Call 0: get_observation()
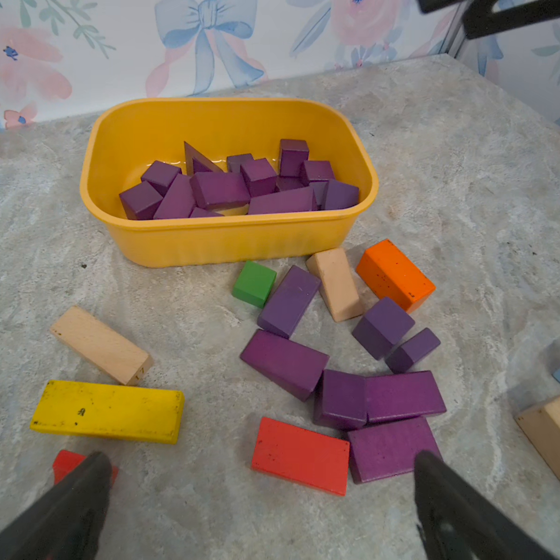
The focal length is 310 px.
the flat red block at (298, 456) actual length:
60 millimeters.
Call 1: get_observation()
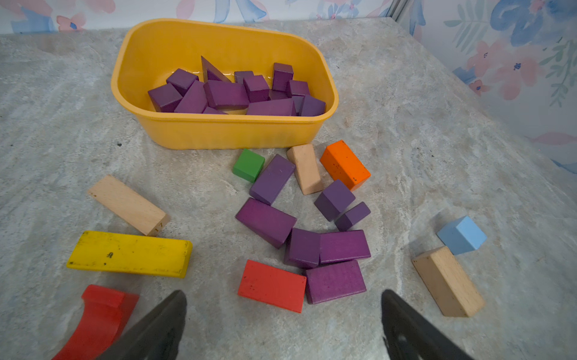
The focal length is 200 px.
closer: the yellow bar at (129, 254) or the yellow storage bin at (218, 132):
The yellow bar.
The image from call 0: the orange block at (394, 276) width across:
40 millimeters.
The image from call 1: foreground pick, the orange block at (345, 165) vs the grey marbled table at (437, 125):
The orange block.
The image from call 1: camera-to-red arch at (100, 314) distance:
152 millimeters.
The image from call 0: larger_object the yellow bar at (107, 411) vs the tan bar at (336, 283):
The yellow bar.
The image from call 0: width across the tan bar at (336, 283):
33 millimeters.
